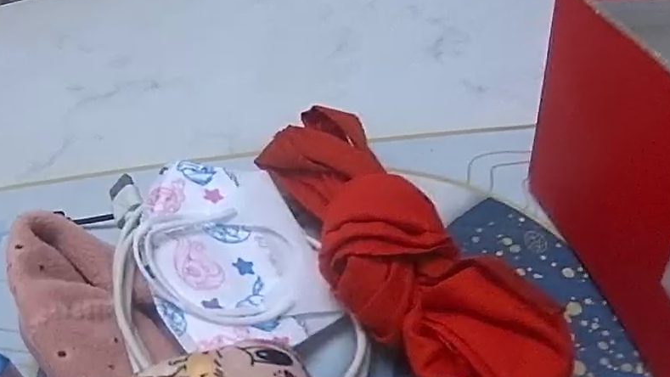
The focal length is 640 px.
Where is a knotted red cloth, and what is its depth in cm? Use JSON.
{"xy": [467, 321], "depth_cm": 19.1}
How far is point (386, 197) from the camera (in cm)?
21.3
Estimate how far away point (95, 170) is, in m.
0.329
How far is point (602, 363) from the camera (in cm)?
20.7
